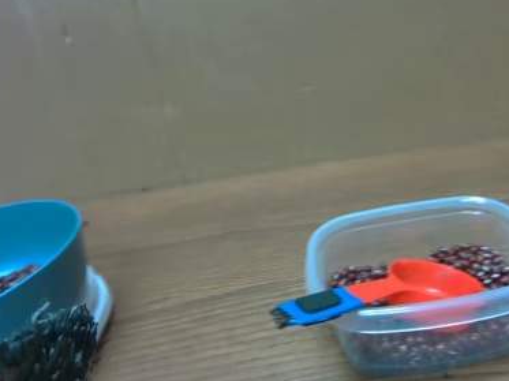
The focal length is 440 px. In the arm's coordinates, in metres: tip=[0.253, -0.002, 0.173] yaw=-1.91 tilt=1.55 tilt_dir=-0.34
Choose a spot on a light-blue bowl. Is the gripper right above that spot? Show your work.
Light-blue bowl: at (21, 234)
Where the gripper would land: below the image
Offset right in the image: about -0.285 m
Offset up in the image: about 0.261 m
Image right, in the arm's axes = (cos(yaw), sin(yaw)) = (cos(-1.91), sin(-1.91)) = (-0.333, -0.943)
Image up, in the arm's axes = (-sin(yaw), cos(yaw)) = (0.943, -0.333)
Move = offset right * image right + offset up * image up = -0.285 * (-0.333, -0.943) + 0.261 * (0.943, -0.333) = (0.341, 0.182) m
New position = tip + move = (0.253, -0.002) + (0.341, 0.182) = (0.594, 0.180) m
Distance to move = sqrt(0.341^2 + 0.182^2) = 0.387 m
Lined up (within 0.02 m)? 0.387 >= 0.02, so no
